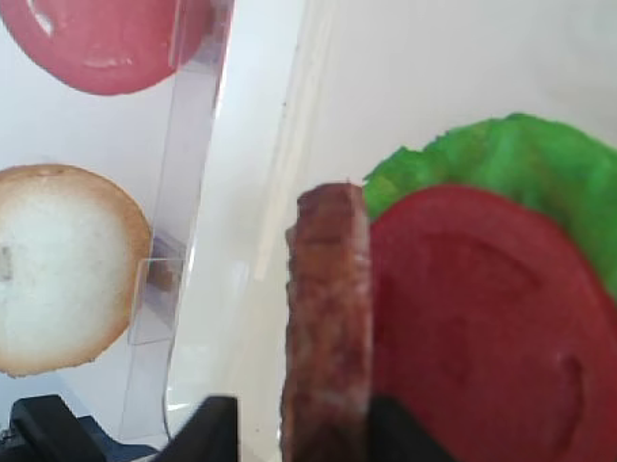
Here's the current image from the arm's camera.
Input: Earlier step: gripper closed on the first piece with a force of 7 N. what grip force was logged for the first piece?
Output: The logged grip force was 7 N.
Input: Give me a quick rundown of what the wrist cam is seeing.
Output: The dark gripper is holding a brown patty-like piece on edge over a white surface. To the right are a red tomato-like slice and a green lettuce leaf, and to the left, past a clear plastic edge, are a bun piece and another red slice.
Input: how much do we shift the wrist sideways to center the fingers on the patty near (327, 407)
Answer in cm. Answer in JSON. Positive means left.
Output: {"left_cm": -0.5}
Input: To have my jaws aim straight at the patty near (327, 407), which way in my camera view: up or down? Answer in JSON.
Output: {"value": "up"}
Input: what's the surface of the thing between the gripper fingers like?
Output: mottled brown and bumpy
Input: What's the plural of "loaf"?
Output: loaves
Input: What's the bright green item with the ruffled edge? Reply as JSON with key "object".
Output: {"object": "lettuce leaf"}
